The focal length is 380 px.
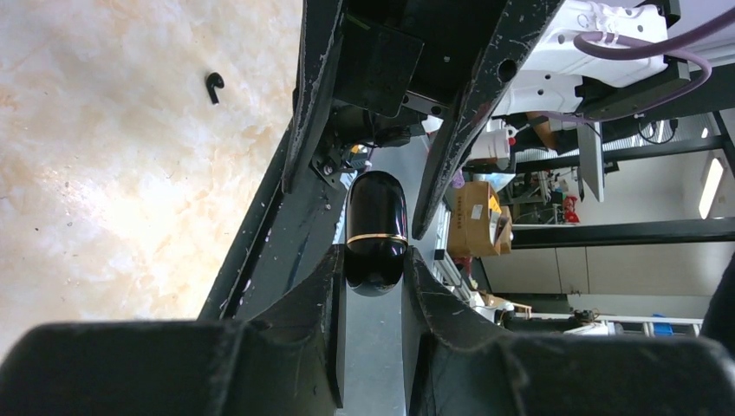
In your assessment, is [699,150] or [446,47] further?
[699,150]

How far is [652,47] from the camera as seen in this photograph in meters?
0.34

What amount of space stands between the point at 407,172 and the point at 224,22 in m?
0.51

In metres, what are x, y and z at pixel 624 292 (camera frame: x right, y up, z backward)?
(2.845, -0.957, -4.204)

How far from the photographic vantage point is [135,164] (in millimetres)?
311

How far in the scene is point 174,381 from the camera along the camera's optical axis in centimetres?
3.2

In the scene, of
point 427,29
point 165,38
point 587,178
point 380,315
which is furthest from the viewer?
point 587,178

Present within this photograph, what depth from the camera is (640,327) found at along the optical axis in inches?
127.63

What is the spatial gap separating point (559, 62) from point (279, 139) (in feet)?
1.06

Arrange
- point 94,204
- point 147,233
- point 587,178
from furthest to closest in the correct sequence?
point 587,178 → point 147,233 → point 94,204

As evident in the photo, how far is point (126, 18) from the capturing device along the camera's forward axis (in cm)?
31.5

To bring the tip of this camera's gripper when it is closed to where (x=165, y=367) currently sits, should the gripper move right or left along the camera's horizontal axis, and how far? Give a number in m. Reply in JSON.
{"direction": "left", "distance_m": 0.018}

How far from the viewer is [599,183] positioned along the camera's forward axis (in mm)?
1007

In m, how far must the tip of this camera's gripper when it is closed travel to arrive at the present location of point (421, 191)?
0.04

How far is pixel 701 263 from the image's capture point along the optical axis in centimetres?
381.1

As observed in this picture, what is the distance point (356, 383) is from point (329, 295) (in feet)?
1.76

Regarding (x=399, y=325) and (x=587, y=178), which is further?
(x=587, y=178)

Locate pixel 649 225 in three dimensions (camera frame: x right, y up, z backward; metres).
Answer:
(2.963, -0.190, -3.978)

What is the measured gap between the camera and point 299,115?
15.9cm

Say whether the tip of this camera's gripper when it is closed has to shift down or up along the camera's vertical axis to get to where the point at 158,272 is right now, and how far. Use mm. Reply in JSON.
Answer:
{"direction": "down", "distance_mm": 36}

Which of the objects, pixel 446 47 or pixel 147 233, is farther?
pixel 147 233

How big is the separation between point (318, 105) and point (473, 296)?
3.331ft

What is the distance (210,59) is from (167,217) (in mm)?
173

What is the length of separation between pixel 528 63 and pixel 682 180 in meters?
5.09

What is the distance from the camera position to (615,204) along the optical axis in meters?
4.49

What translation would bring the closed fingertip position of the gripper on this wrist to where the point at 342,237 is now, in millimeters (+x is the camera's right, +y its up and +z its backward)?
(-47, -25, -427)

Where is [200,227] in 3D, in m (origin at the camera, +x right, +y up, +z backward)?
(-0.168, -0.019, -0.363)
